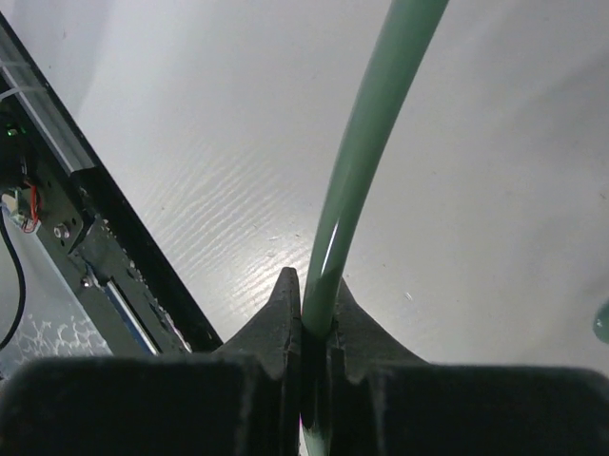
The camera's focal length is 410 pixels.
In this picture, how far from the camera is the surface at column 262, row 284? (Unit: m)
0.268 metres or so.
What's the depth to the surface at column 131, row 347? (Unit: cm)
It's roughly 38.6 centimetres from the lens.
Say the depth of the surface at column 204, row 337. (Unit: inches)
Approximately 13.0 inches.
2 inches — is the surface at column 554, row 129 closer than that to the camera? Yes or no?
No
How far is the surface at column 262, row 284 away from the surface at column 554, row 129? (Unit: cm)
The distance is about 18.5 centimetres.
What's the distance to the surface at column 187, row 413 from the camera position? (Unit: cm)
The surface at column 187, row 413 sits about 3.1 centimetres away.
